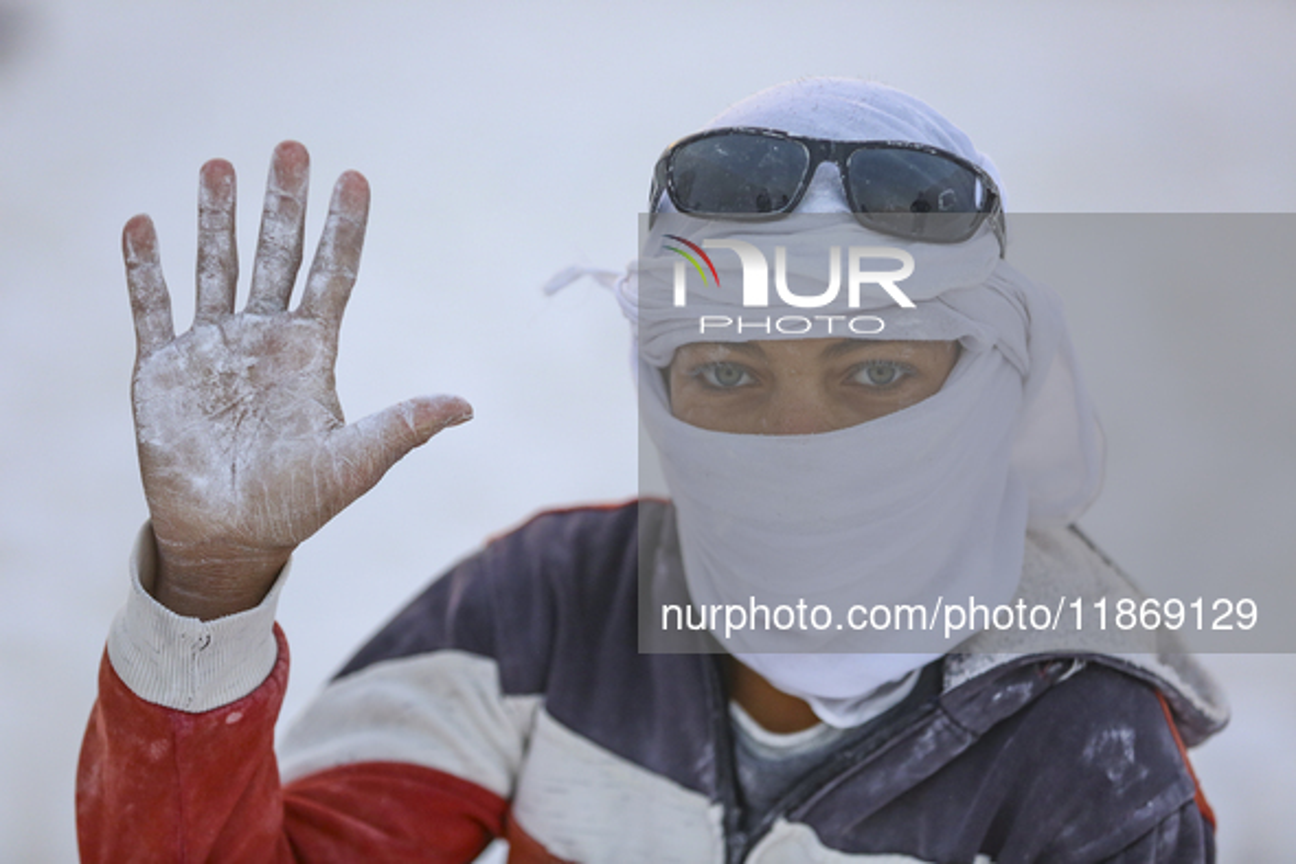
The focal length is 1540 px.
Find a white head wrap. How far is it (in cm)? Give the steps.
Location: (891, 465)
Edges: (847, 724), (904, 97)
Size in the image = sqrt((904 - 847)^2 + (724 - 97)^2) = 630 px
Actual size ≈ 28.5 cm
Depth = focal length * actual size / size in the image = 1540 * 28.5 / 630 = 69.7 cm
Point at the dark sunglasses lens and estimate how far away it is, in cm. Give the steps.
Location: (737, 174)
Edges: (672, 178), (808, 165)
Size in the image = sqrt((808 - 672)^2 + (178 - 165)^2) = 137 px
Actual size ≈ 6.1 cm
Depth = focal length * actual size / size in the image = 1540 * 6.1 / 137 = 68.6 cm
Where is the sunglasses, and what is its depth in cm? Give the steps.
Location: (865, 172)
Edges: (658, 163), (1001, 202)
Size in the image = sqrt((1001 - 658)^2 + (202 - 163)^2) = 345 px
Actual size ≈ 15.1 cm
Depth = focal length * actual size / size in the image = 1540 * 15.1 / 345 = 67.4 cm
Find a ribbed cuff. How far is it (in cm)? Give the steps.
Location: (189, 645)
Edges: (112, 621), (273, 667)
Size in the image = sqrt((273 - 112)^2 + (667 - 621)^2) = 167 px
Actual size ≈ 6.8 cm
Depth = focal length * actual size / size in the image = 1540 * 6.8 / 167 = 62.7 cm
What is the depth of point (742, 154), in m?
0.682
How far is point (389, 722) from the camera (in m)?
0.760
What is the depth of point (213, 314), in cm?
62.9
